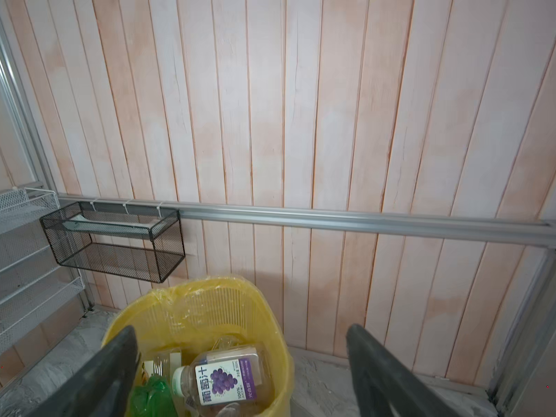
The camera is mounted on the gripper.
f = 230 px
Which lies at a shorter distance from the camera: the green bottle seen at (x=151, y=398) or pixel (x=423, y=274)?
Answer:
The green bottle seen at (x=151, y=398)
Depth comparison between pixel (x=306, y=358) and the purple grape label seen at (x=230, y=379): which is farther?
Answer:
Pixel (x=306, y=358)
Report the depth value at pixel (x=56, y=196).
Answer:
604 mm
